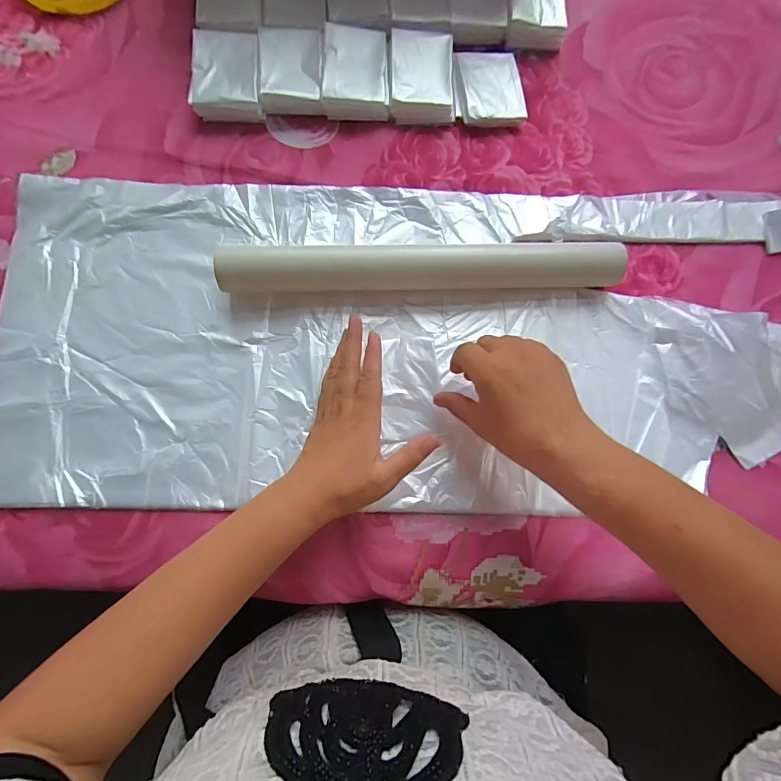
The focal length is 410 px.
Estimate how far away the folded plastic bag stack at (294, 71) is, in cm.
42.3
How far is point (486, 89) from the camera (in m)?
0.422
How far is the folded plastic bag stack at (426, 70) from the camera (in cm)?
42.6
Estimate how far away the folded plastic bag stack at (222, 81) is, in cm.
41.9
